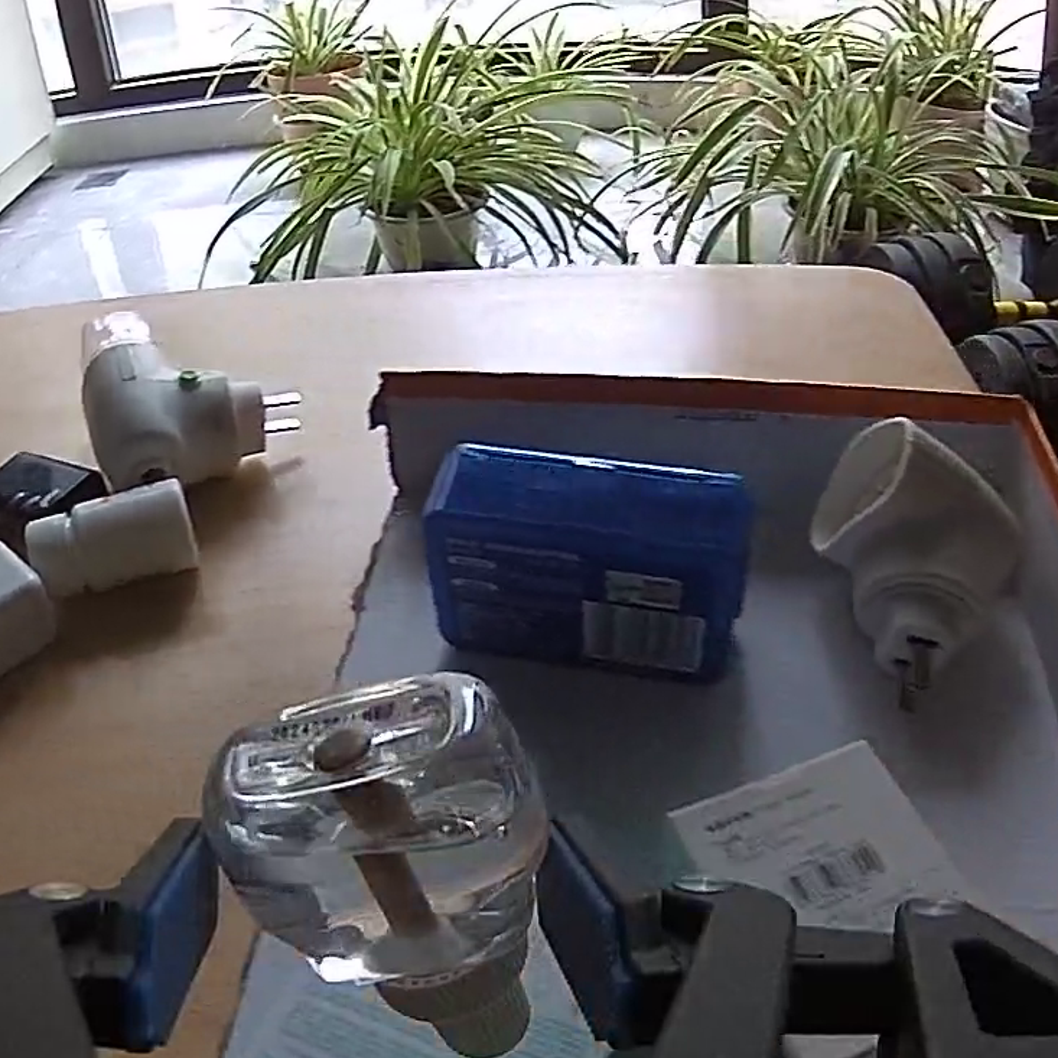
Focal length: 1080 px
(1) Before the grasp: does the blue box located at 567,559 fit within a 8.5 cm grip aperture?
a) Yes b) No
Solution: a) Yes
(2) From the image, estimate how long the blue box located at 567,559 really is.
a) 1.8 cm b) 8.5 cm c) 4.0 cm d) 18.2 cm
Solution: b) 8.5 cm
(3) how far is it the white plug located at 159,423 to the blue box located at 567,559
a) 16.5 cm b) 55.1 cm c) 100.7 cm d) 30.2 cm
Solution: a) 16.5 cm
